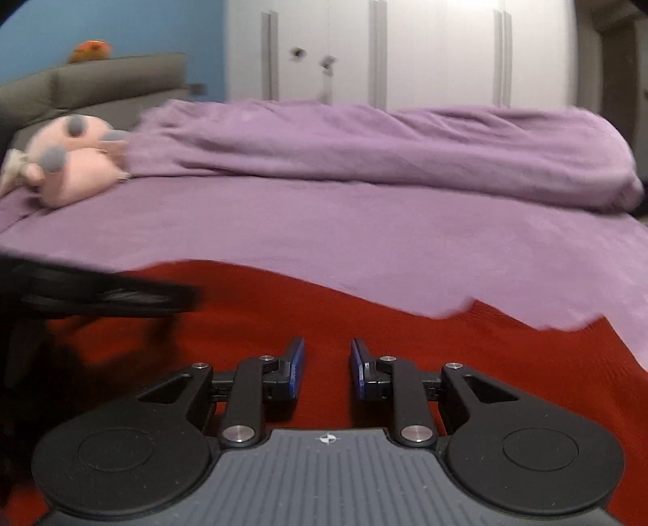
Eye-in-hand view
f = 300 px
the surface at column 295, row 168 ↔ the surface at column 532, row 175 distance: 443 millimetres
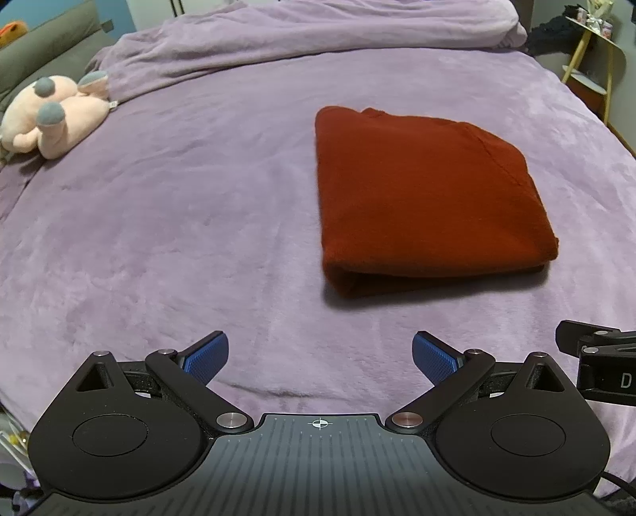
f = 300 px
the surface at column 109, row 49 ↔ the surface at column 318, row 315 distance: 1229 millimetres
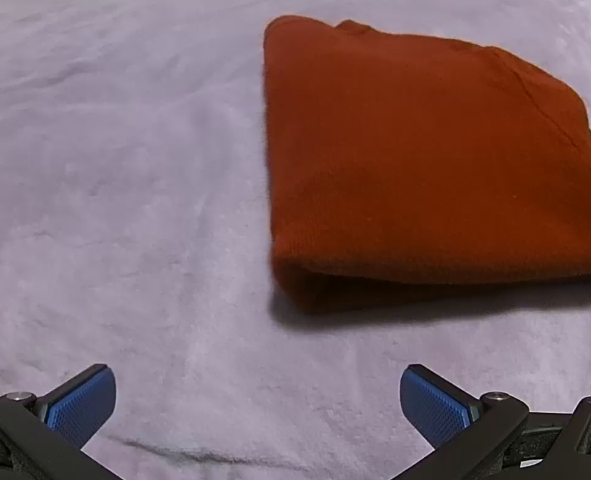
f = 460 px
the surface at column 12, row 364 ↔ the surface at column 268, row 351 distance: 160 millimetres
